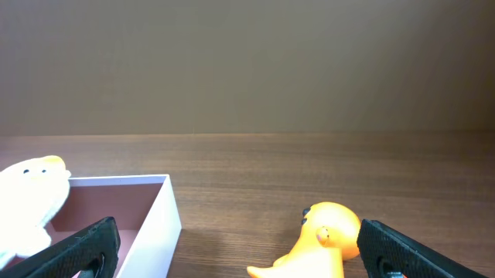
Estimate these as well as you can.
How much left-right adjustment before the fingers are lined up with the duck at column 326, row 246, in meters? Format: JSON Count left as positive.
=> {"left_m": -0.076}
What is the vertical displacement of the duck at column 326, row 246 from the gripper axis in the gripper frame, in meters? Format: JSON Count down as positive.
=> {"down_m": 0.122}
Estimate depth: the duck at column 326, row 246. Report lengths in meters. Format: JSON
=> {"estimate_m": 0.237}
